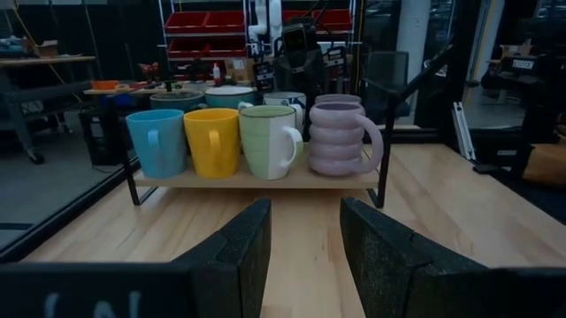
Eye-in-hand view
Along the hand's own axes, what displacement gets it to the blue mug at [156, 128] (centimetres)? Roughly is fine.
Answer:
In the end effector's own frame, reaching the blue mug at [156, 128] takes a move of 20 centimetres to the left, 4 centimetres down and 32 centimetres forward.
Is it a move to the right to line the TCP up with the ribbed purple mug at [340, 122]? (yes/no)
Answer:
Yes.
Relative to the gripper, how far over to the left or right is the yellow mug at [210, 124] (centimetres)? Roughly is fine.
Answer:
Looks like 12 centimetres to the left.
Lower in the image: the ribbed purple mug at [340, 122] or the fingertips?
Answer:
In the image, the fingertips appear lower than the ribbed purple mug at [340, 122].
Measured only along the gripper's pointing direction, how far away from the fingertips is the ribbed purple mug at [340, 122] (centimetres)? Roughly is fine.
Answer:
About 31 centimetres along the axis.
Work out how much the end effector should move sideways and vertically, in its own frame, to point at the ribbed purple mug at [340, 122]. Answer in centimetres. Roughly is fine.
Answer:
It's 7 centimetres to the right and 3 centimetres down in the gripper's frame.
